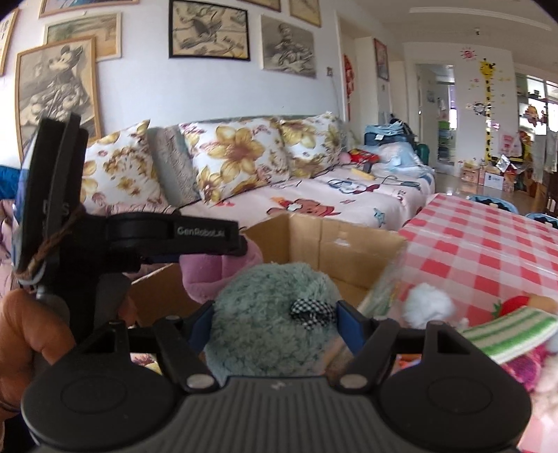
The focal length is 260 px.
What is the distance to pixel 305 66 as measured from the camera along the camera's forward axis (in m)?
1.474

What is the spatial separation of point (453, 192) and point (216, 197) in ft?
9.431

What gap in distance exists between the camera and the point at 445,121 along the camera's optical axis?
11.449 ft

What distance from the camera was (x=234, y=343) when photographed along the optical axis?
107mm

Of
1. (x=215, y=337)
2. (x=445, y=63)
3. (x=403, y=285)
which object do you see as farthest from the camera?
(x=445, y=63)

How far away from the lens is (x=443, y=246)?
1.477 feet

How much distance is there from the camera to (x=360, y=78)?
2.283 meters

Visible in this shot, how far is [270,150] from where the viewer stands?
1.084 meters

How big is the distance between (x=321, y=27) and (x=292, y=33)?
39.9 cm

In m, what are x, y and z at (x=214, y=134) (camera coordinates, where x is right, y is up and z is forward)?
(-0.248, 0.428, 0.925)

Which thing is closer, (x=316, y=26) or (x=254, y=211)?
(x=254, y=211)

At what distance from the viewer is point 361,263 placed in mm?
341

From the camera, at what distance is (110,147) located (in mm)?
660

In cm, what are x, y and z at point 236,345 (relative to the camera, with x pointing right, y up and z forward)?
(-1.8, -4.4, 10.7)

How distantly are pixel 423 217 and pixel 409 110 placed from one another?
11.519 feet

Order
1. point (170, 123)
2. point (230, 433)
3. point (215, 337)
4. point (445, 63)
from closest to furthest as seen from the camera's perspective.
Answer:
point (230, 433) < point (215, 337) < point (170, 123) < point (445, 63)

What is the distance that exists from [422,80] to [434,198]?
367.4 centimetres

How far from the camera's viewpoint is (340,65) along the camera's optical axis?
1742 millimetres

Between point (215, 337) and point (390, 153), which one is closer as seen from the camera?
point (215, 337)

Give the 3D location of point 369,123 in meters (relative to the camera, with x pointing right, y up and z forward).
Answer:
(0.975, 1.300, 2.448)

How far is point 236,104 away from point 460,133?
3398 millimetres

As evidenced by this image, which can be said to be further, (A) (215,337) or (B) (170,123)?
(B) (170,123)
